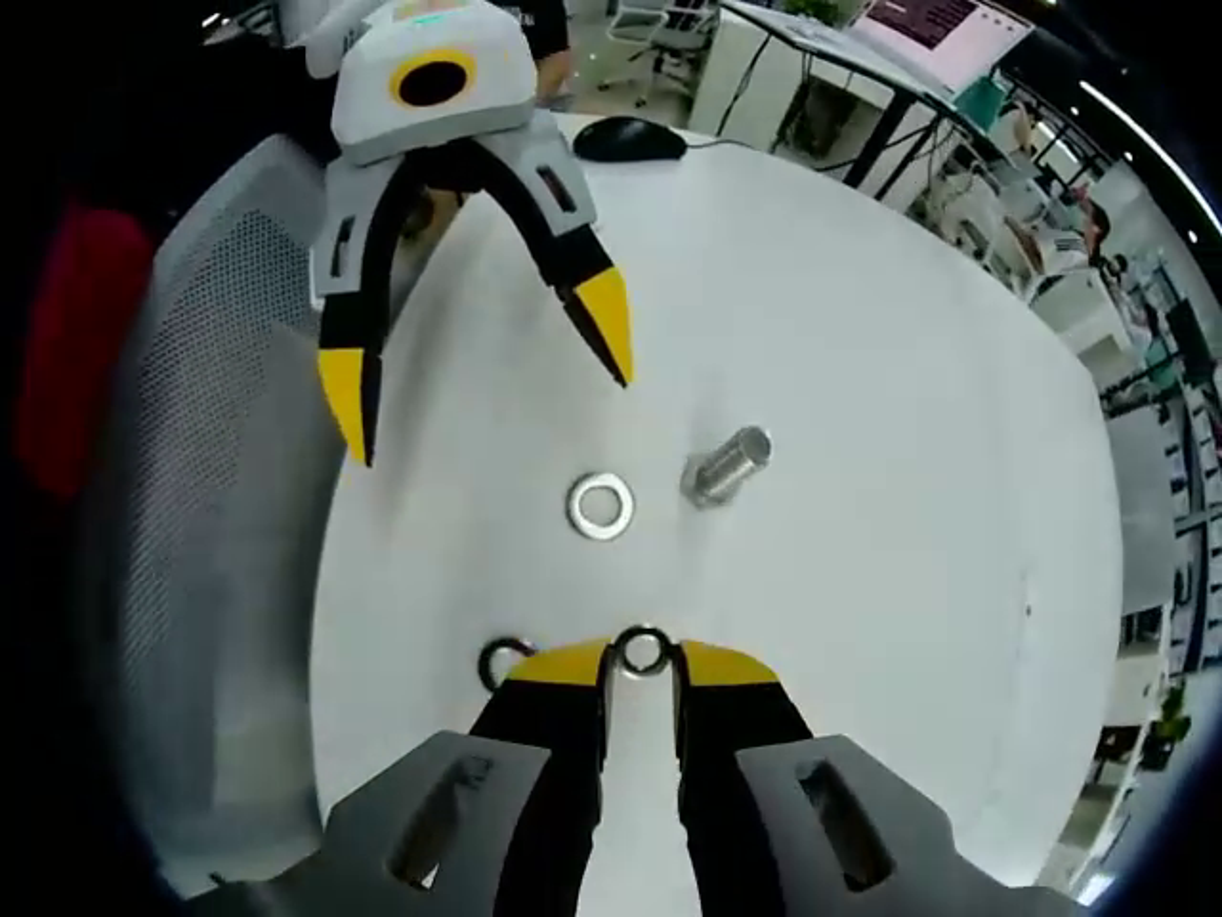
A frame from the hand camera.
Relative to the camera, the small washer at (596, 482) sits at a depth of 0.216 metres.
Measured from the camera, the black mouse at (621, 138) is 0.283 metres away.
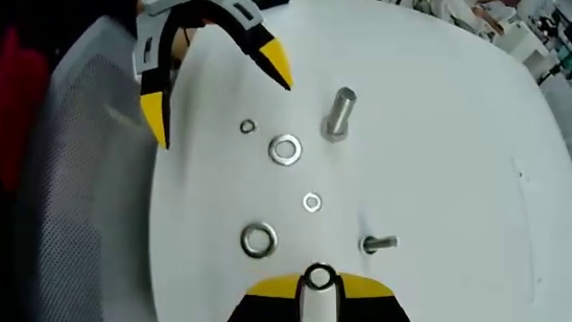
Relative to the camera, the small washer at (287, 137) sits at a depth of 0.243 metres.
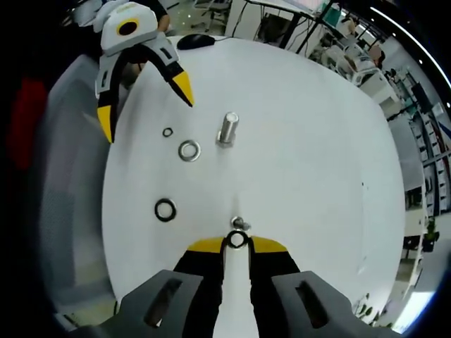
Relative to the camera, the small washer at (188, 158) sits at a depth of 0.225 metres.
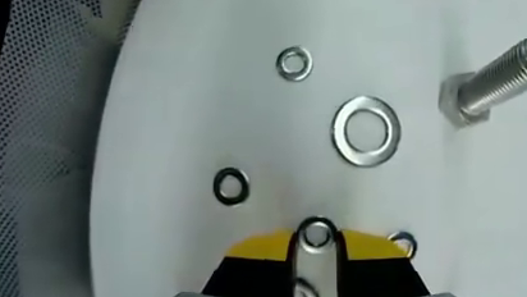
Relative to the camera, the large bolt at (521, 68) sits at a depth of 0.080 metres.
